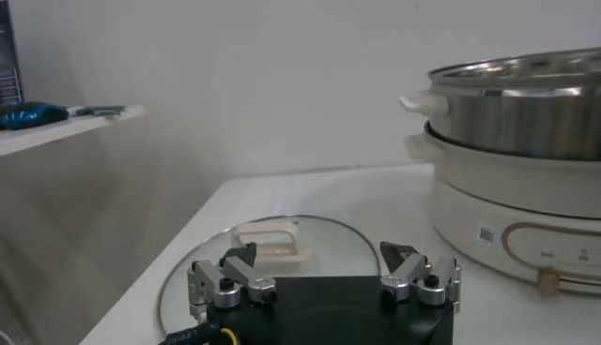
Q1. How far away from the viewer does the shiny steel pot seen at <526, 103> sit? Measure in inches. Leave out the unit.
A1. 10.5

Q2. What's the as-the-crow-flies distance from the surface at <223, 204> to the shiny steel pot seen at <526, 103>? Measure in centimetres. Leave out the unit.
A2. 53.0

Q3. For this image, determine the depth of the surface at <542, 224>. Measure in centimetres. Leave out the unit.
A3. 29.1

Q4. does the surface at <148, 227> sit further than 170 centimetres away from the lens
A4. No.

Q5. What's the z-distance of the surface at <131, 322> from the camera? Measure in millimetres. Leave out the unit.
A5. 360

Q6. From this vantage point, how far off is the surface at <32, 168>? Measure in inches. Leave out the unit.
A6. 32.6

